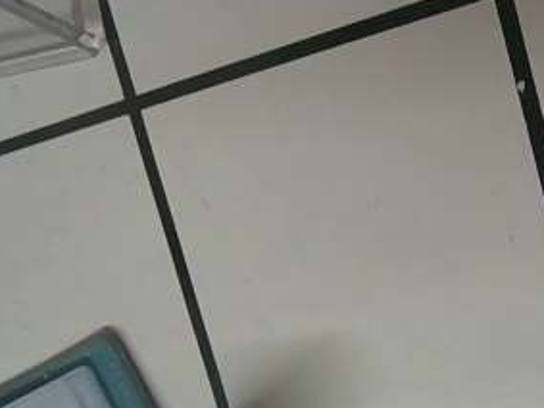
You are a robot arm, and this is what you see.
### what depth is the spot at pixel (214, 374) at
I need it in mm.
around 211 mm

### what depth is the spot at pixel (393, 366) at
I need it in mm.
around 186 mm

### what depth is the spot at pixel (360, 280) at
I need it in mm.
around 186 mm

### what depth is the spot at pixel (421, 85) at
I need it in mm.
around 170 mm

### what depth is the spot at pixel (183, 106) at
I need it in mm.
around 199 mm

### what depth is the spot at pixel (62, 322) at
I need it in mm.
around 231 mm

